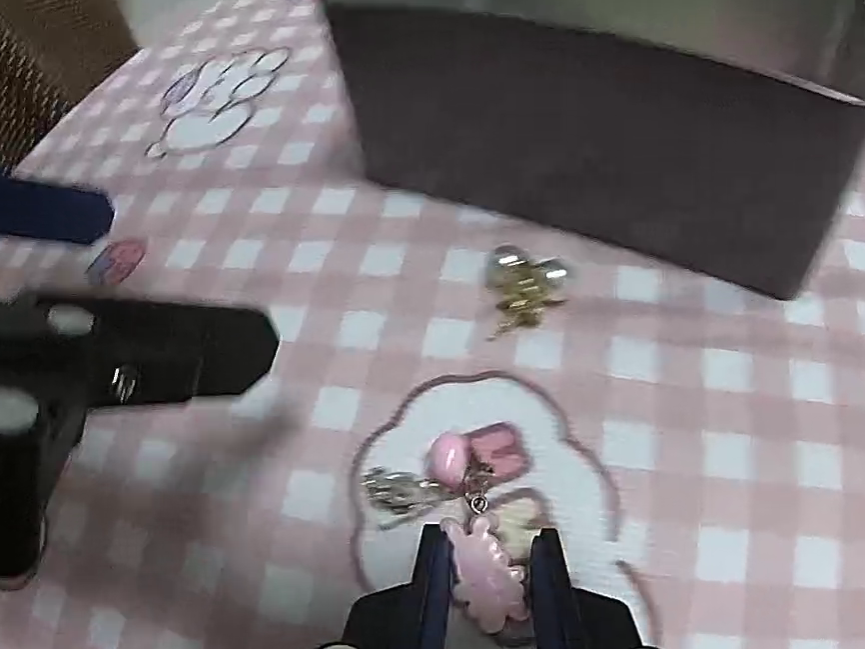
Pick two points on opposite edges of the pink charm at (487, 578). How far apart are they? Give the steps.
Actual size: about 2.6 cm
Opposite edges: (476, 516), (498, 632)
Size in pixels = sqrt((498 - 476)^2 + (632 - 516)^2) = 118 px
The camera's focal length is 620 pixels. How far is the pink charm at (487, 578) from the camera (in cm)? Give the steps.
Distance = focal length * actual size / size in pixels = 620 * 2.6 / 118 = 13.7 cm
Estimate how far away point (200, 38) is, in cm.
26.7
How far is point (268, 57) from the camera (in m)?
0.243
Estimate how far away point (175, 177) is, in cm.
20.6
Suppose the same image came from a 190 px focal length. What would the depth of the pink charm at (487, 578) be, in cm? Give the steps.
Distance = focal length * actual size / size in pixels = 190 * 2.6 / 118 = 4.2 cm
